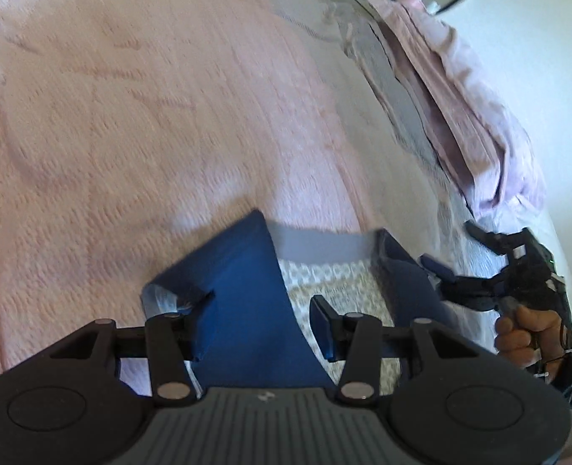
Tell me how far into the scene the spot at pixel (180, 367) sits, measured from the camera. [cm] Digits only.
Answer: 7.0
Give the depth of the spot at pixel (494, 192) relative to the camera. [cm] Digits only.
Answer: 63.1
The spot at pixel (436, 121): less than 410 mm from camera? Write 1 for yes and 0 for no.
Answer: 0
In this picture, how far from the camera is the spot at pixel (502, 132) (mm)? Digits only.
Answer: 615
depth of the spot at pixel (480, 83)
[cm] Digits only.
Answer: 67.9
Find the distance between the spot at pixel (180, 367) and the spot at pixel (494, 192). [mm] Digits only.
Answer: 785
